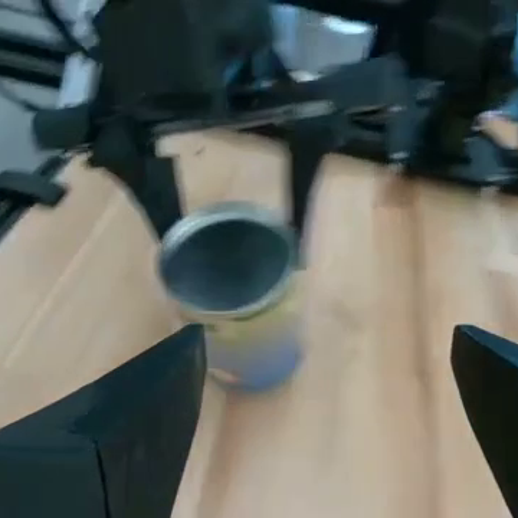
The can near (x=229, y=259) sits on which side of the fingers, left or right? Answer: left
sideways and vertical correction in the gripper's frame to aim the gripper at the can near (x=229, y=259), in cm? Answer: left: 4.3 and down: 2.7
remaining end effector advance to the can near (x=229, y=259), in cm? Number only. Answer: 12.7
